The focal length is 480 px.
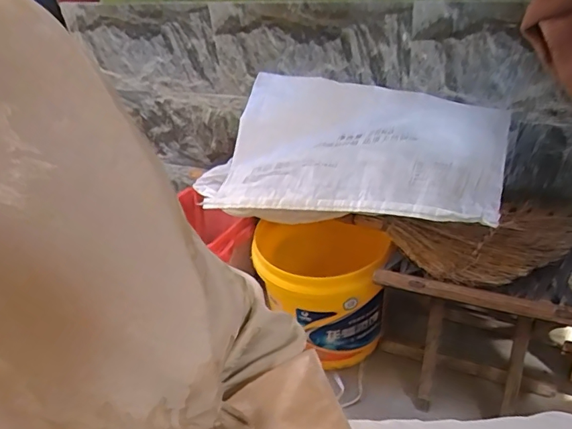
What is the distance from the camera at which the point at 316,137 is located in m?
0.91

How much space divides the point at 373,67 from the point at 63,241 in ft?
2.75

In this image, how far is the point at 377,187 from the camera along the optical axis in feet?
2.33

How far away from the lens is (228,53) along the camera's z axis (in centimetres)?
100.8

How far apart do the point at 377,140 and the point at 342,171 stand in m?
0.12

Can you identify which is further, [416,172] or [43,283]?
[416,172]

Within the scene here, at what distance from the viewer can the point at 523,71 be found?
2.628ft

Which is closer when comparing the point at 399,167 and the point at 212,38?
the point at 399,167

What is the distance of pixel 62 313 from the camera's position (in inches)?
5.50

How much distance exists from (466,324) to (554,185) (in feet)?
1.08

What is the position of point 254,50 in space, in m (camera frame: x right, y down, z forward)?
(-0.065, -0.336, 0.978)

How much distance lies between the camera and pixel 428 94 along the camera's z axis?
2.877 ft

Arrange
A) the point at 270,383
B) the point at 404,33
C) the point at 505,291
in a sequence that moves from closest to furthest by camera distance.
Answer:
the point at 270,383
the point at 505,291
the point at 404,33

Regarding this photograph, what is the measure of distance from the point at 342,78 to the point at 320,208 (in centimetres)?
33.6

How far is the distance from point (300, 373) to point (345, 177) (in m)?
0.48

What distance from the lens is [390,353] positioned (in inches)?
37.83

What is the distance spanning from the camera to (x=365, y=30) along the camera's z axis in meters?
0.86

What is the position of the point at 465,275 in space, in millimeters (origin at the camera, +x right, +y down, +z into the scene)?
(255, 86, 679)

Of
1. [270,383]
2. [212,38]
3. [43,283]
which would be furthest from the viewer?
[212,38]

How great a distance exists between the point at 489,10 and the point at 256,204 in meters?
0.50

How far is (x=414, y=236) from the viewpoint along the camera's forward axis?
0.77 m

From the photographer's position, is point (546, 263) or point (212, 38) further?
point (212, 38)

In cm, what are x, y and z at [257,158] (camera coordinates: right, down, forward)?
(-5.7, -11.0, 93.7)
